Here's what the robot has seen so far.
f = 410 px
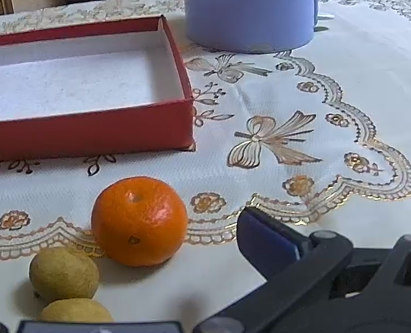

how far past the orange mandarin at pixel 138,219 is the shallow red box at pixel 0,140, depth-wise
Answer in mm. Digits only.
62

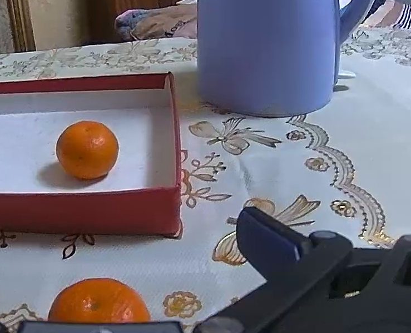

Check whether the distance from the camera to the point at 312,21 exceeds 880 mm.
no

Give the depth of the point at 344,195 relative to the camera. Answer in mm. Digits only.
281

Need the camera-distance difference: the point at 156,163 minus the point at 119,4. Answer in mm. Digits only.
-838

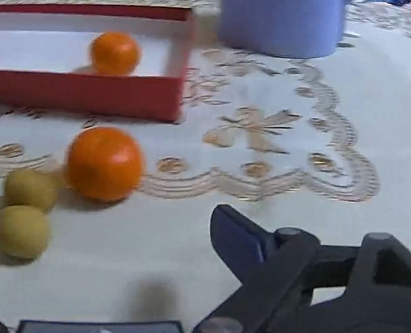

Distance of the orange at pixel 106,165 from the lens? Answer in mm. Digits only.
215

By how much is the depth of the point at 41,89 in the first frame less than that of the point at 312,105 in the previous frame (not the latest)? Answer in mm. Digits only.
60

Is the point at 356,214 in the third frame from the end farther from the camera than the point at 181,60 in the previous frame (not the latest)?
no

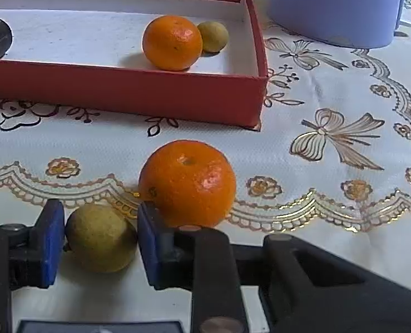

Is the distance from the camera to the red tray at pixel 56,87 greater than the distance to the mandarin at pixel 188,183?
yes

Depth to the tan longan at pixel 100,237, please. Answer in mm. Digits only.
156

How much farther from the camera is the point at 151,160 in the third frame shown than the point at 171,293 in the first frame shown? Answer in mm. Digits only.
86

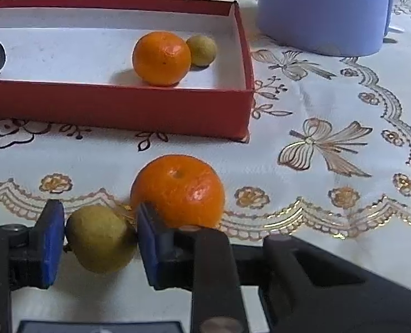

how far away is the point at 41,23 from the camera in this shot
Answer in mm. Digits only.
406

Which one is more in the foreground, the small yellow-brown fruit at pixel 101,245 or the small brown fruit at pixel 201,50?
small yellow-brown fruit

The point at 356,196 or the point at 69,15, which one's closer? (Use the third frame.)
point at 356,196

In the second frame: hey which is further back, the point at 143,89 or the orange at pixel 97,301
point at 143,89

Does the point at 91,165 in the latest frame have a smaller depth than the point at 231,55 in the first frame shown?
yes

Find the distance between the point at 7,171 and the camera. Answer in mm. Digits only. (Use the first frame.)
250

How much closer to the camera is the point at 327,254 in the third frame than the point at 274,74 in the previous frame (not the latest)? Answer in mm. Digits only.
228

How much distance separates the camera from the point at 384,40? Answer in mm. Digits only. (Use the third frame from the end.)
524

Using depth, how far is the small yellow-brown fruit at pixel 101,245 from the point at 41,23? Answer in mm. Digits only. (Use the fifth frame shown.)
356

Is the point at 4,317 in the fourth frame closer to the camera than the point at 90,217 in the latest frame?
yes

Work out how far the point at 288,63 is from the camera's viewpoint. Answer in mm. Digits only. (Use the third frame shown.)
424

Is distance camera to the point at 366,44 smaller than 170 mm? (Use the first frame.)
no

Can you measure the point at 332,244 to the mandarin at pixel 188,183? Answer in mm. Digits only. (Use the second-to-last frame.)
77

